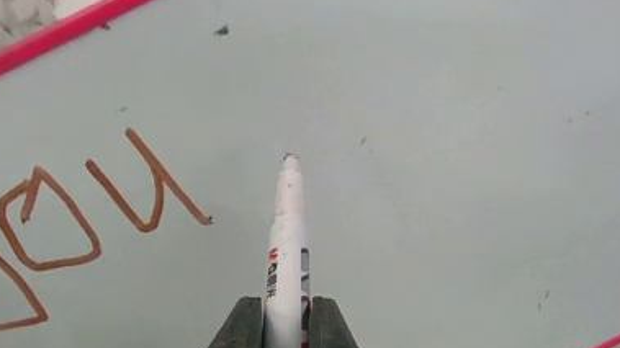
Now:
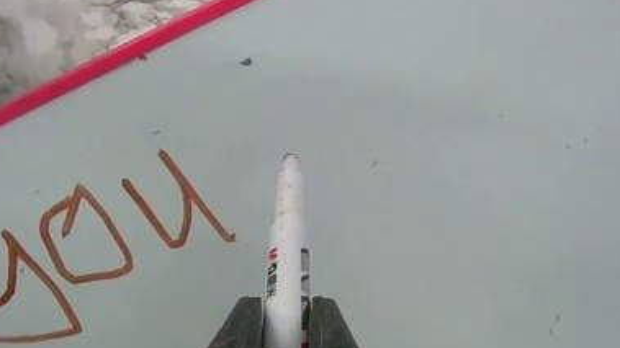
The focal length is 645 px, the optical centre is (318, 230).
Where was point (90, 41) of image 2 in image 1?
out of view
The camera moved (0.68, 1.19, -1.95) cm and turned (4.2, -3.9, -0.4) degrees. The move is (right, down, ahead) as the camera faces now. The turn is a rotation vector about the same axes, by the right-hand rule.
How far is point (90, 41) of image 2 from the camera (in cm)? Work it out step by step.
Match in image 1: out of view, so can't triangulate
Depth ≈ 54.3 cm
